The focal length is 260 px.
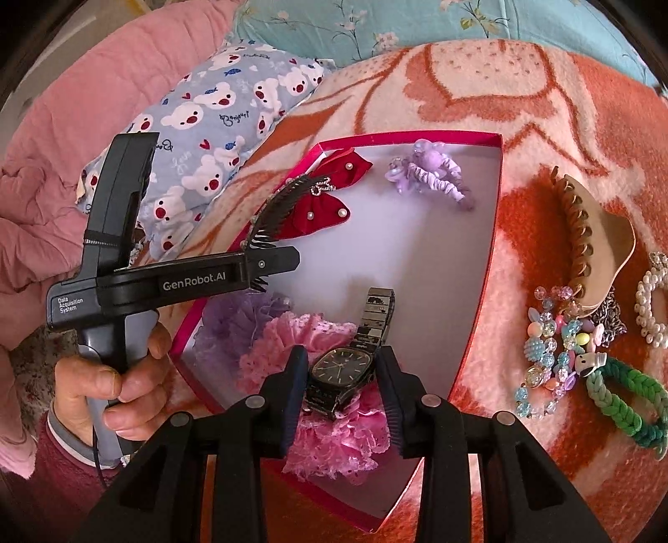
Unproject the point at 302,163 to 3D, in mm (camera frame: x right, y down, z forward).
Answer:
(-42, -140, 267)

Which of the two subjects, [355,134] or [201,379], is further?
[355,134]

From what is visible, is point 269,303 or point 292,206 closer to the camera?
point 269,303

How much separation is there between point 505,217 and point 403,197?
8.4cm

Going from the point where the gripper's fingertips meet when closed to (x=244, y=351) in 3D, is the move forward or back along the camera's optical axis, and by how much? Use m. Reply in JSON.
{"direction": "forward", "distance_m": 0.024}

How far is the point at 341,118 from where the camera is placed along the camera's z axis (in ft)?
1.117

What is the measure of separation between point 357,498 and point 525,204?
22.1cm

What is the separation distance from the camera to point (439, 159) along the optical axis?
0.175m

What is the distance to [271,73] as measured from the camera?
365 millimetres

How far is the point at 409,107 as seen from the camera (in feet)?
0.904

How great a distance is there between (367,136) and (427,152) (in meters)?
0.091

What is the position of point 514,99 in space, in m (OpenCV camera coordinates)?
(0.223, -0.237, 0.202)

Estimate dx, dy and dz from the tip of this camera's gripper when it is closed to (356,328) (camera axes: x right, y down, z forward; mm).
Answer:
(10, -11, 28)

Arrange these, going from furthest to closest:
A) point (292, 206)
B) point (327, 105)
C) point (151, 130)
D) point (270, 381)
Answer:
point (327, 105)
point (151, 130)
point (292, 206)
point (270, 381)

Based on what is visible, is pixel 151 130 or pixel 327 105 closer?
pixel 151 130

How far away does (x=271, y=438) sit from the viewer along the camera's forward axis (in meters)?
0.065

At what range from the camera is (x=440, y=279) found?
0.148m

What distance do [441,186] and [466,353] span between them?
0.120 meters

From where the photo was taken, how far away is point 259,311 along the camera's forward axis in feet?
0.557

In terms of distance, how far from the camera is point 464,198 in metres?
0.166

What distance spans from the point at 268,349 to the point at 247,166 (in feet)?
1.289

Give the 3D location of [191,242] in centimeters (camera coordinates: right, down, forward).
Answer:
(-23.0, -6.9, 35.2)

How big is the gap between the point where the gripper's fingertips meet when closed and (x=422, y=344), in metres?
0.046

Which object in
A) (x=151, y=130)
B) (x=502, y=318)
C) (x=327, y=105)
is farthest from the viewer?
(x=327, y=105)

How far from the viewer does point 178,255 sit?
13.84 inches

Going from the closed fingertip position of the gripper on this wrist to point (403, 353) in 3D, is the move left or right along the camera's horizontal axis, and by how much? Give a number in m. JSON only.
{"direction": "right", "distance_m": 0.035}

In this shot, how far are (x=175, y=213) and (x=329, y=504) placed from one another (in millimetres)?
425
